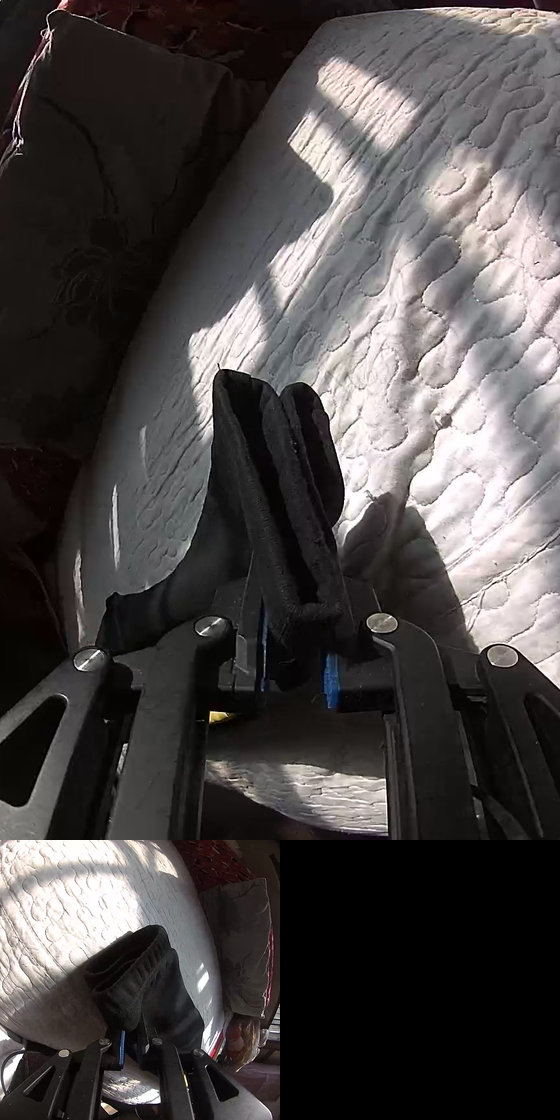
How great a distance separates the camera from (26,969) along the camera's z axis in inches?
3.54

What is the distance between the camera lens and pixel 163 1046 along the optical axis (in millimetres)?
70

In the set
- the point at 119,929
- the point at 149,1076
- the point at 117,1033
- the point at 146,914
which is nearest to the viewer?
the point at 117,1033

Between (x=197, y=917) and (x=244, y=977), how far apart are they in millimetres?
343

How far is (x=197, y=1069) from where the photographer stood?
0.167 feet

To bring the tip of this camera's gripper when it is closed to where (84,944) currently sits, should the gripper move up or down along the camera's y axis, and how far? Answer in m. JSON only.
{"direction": "up", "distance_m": 0.070}

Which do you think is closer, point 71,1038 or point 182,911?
point 71,1038

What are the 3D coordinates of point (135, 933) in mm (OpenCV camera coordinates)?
(-5, -53, 146)

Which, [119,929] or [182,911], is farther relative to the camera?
[182,911]

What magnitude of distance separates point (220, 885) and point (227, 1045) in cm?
116.0

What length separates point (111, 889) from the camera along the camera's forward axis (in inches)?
4.87

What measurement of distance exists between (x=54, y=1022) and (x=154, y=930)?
15.2 cm

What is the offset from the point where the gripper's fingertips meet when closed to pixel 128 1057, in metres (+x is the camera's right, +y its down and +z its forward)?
(-0.006, 0.087, 0.053)

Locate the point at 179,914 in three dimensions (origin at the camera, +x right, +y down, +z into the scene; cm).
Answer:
(8.0, -12.9, 23.1)

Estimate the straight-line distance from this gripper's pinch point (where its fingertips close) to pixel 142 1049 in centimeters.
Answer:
6.0

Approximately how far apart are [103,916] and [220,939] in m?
0.465

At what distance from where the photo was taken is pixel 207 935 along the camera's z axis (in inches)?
14.12

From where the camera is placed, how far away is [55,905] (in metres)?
0.091

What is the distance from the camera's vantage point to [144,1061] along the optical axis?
2.50 inches

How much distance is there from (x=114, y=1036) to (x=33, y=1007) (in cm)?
9.3

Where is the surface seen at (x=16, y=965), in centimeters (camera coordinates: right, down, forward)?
(-11.5, -1.4, 8.4)

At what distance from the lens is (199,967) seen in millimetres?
301

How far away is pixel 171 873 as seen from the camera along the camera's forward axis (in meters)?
0.222

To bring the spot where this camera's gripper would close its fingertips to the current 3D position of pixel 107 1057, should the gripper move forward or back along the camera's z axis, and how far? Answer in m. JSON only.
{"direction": "back", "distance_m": 0.065}

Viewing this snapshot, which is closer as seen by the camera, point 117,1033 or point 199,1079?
point 199,1079

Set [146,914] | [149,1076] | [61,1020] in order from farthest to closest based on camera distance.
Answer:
[149,1076] → [146,914] → [61,1020]

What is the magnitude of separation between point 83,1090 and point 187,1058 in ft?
0.189
